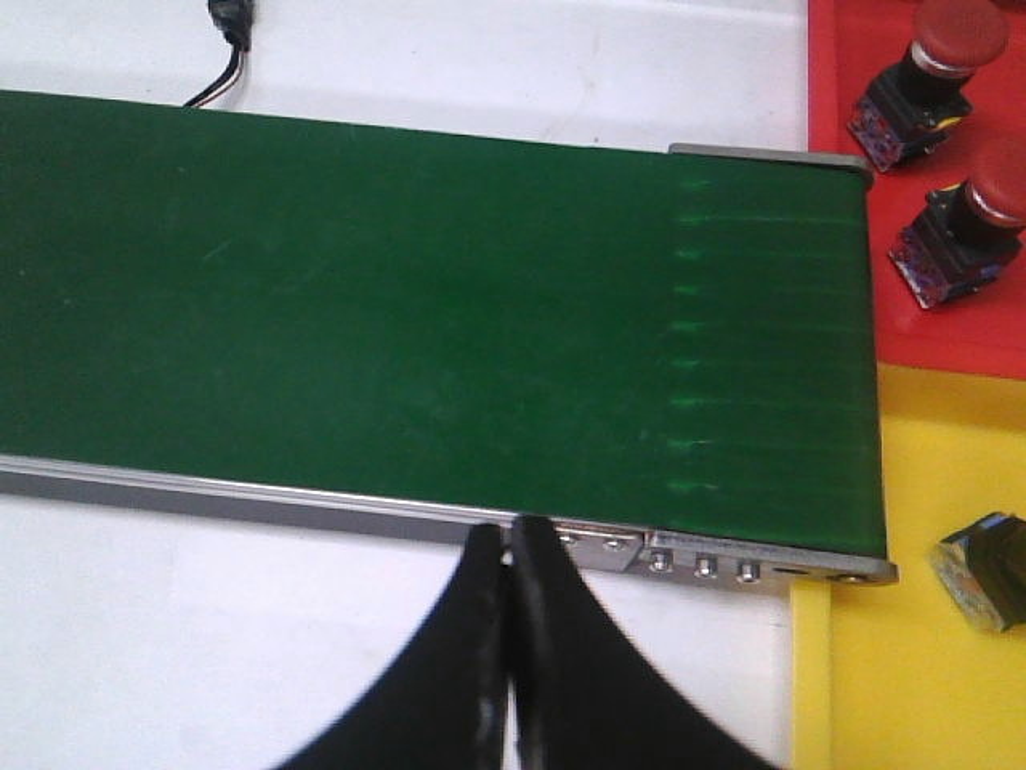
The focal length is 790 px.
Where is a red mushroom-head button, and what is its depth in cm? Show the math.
Position in the image: (964, 32)
Edges: (914, 34), (1007, 34)
Size in pixels = 1007 - 914 = 93 px
Actual size ~ 3.6 cm
Depth = focal length * actual size / size in pixels = 790 * 3.6 / 93 = 30.6 cm
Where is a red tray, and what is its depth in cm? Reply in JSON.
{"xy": [973, 336], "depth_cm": 34.9}
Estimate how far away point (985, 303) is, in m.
0.355
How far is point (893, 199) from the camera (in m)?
0.378
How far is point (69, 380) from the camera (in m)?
0.276
